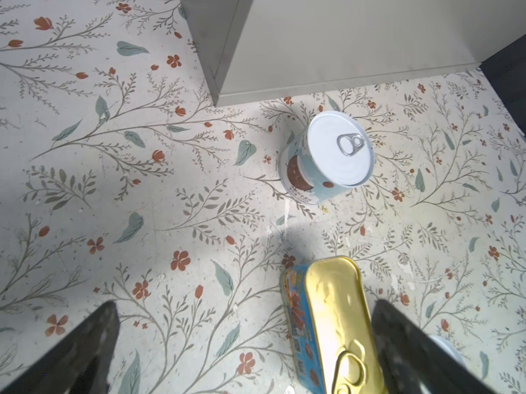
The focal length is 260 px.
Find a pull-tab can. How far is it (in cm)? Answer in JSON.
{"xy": [328, 158], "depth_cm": 23.5}
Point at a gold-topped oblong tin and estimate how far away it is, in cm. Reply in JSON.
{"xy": [333, 345], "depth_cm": 19.1}
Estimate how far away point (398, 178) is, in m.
0.34
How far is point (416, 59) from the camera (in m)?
0.36
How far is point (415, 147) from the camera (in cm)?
37.0
